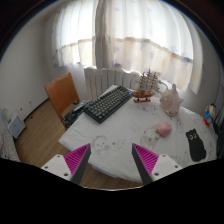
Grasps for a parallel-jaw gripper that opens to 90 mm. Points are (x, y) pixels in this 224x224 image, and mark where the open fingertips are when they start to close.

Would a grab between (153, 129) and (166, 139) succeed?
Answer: No

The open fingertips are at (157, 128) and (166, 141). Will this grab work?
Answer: No

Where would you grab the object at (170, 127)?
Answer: [[158, 124], [169, 134]]

